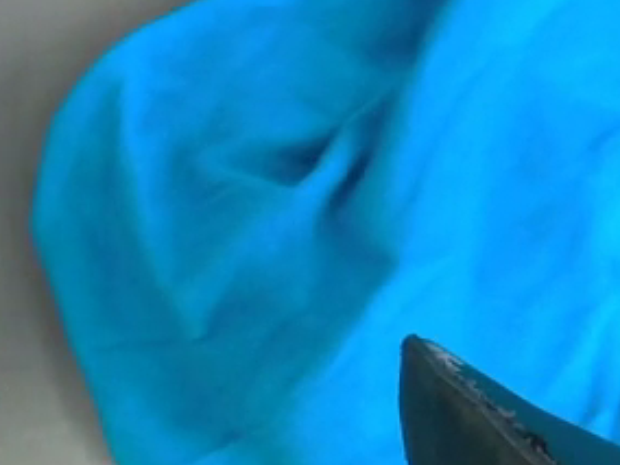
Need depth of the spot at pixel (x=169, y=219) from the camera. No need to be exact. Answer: 0.19 metres
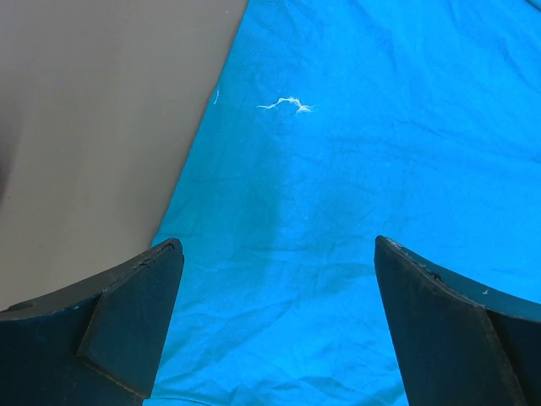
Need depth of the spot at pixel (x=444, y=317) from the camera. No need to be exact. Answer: 0.09 metres
